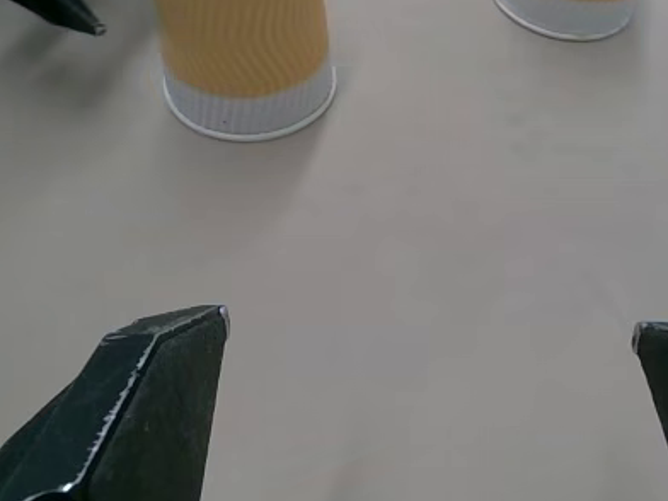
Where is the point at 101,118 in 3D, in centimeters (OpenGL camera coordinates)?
(-9.3, 5.3, -28.1)

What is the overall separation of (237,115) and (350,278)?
0.263ft

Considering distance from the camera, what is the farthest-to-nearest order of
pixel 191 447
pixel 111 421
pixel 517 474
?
pixel 517 474
pixel 191 447
pixel 111 421

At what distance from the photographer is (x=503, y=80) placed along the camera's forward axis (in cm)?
29.8

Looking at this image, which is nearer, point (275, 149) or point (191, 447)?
point (191, 447)

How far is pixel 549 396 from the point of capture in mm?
202

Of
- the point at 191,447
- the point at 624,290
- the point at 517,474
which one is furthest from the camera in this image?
the point at 624,290

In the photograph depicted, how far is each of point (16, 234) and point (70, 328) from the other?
4.7 cm

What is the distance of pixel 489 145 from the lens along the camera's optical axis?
27.4 centimetres

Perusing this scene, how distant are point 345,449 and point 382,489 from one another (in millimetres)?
16

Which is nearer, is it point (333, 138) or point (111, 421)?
point (111, 421)

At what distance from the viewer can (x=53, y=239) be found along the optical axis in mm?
242

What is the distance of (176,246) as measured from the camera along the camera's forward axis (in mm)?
240

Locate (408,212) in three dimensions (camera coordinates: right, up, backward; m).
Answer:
(0.028, 0.014, -0.251)

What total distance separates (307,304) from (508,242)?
0.077 meters

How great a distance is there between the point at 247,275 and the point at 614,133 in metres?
0.164

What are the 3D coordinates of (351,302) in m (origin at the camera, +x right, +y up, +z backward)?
(0.006, -0.018, -0.225)

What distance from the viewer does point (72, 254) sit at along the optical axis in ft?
0.779

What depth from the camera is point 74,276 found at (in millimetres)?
232

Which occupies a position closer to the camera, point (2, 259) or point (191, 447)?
point (191, 447)

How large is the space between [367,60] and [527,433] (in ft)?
0.607

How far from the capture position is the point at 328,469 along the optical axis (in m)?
0.189

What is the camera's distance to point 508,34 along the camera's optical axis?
12.58 inches
